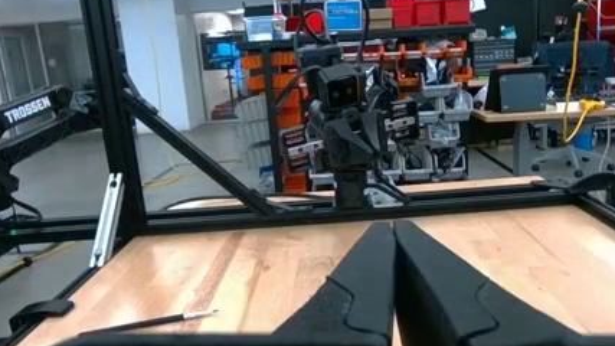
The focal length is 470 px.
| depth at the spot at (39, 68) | 207.7 in |
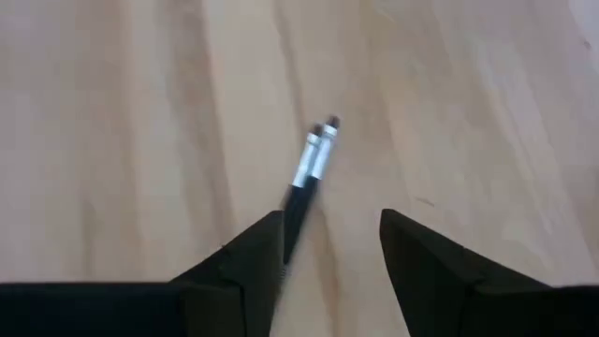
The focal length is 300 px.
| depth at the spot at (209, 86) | 6.8 in |
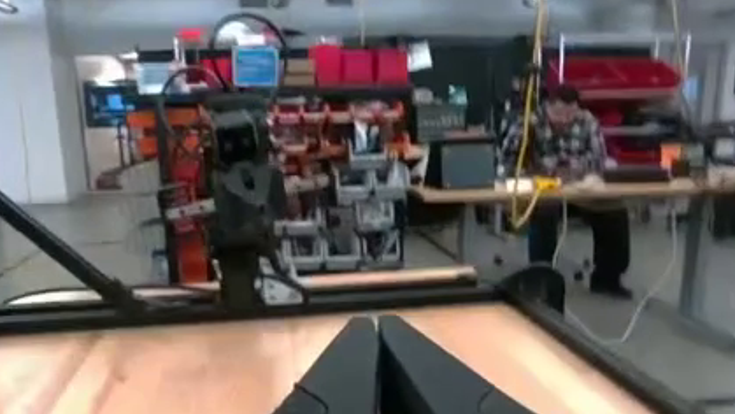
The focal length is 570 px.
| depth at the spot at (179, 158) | 99.0 in |
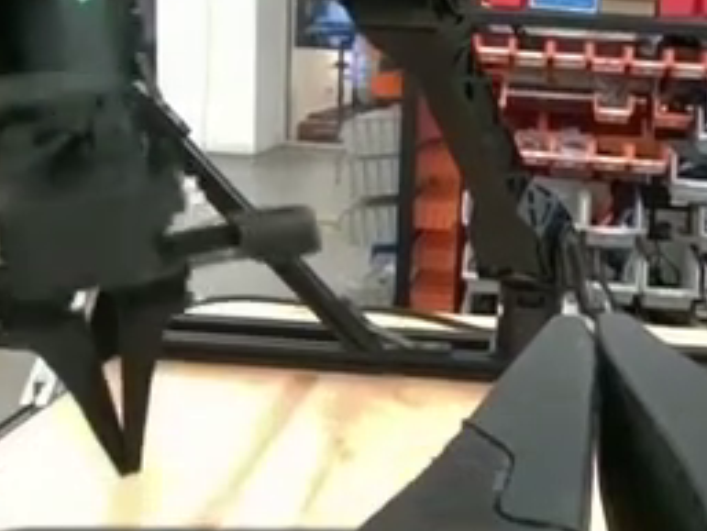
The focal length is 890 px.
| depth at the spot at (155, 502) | 22.5 in |
